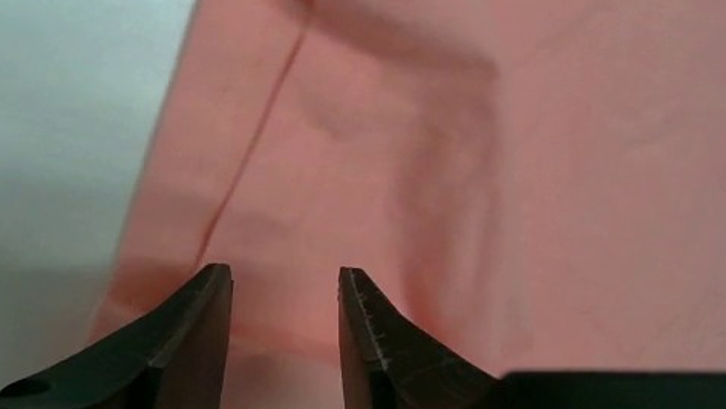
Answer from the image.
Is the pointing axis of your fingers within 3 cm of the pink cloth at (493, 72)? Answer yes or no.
no
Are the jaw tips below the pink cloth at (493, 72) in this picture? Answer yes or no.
yes
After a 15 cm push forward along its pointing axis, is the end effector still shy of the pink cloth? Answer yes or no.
no
